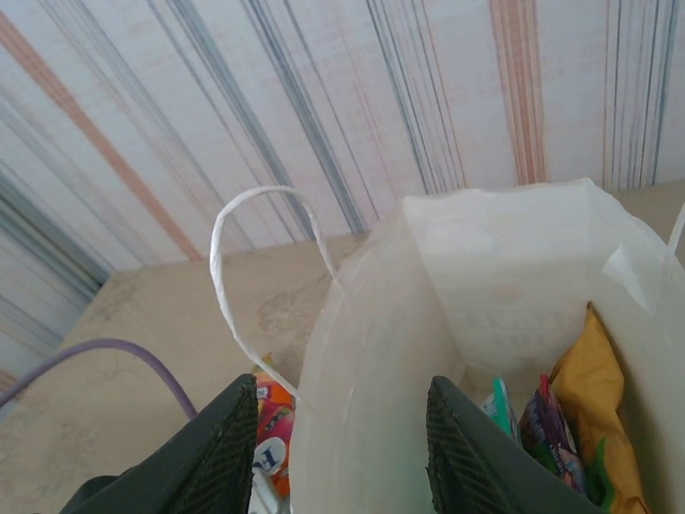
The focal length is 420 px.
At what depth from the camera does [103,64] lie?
57.2cm

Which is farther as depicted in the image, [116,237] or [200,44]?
[116,237]

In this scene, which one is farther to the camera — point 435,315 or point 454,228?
point 435,315

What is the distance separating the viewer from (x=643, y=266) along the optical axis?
209 millimetres

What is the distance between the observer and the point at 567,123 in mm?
506

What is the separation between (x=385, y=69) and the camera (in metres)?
0.504

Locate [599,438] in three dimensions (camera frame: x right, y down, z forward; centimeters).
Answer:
(16.3, 11.6, 26.2)

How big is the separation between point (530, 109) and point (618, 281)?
1.111ft

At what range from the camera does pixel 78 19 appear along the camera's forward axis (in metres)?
0.533

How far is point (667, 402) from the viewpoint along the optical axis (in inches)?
8.91

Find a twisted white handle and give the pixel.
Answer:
[217,268]

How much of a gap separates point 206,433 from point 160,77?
60.7cm

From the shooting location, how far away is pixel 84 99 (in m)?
0.619

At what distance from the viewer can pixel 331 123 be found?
570 millimetres

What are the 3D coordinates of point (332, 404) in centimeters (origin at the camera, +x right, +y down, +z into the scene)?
(-0.4, 7.8, 22.0)

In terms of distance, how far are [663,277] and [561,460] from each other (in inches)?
5.41

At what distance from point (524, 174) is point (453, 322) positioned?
30.8 cm

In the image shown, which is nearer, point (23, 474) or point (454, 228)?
point (454, 228)
